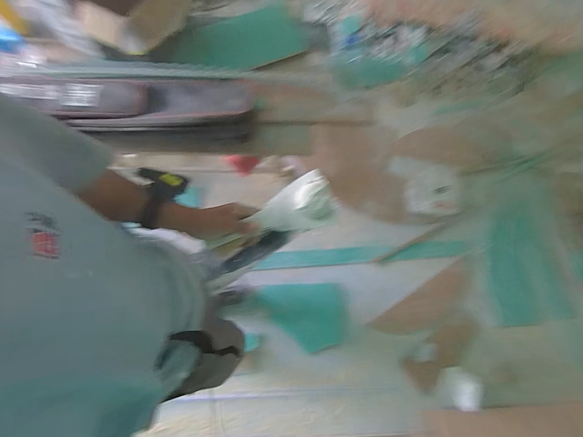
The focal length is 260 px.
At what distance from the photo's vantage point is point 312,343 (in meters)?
1.304

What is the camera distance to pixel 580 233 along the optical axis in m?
1.518

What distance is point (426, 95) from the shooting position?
1.719m

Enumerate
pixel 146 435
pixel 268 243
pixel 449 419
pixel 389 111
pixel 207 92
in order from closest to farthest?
pixel 268 243
pixel 207 92
pixel 146 435
pixel 449 419
pixel 389 111

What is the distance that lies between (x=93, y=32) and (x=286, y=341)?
136.0 cm

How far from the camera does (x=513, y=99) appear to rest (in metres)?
1.712

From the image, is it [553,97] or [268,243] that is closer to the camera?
[268,243]

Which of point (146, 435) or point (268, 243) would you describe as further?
point (146, 435)

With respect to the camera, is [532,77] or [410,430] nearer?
[410,430]

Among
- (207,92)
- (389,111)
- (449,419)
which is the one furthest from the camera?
(389,111)

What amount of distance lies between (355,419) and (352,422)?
0.017 m

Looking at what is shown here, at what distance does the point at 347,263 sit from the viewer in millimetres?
1420

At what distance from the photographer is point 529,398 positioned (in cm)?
119.7

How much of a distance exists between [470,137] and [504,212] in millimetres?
503

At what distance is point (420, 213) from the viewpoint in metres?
1.430

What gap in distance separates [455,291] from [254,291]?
1.073m

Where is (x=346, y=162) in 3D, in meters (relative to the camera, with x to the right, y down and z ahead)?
(0.330, -0.340, 1.549)

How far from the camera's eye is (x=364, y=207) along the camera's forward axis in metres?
1.518

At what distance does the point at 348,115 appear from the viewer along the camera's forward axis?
31.65 inches

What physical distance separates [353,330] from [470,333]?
2.058ft

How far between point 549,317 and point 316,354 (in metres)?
1.355

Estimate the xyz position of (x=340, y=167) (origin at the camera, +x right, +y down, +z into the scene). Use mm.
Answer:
(297, -306, 1547)

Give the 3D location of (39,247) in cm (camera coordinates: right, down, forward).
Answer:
(-20.3, 2.3, 20.8)
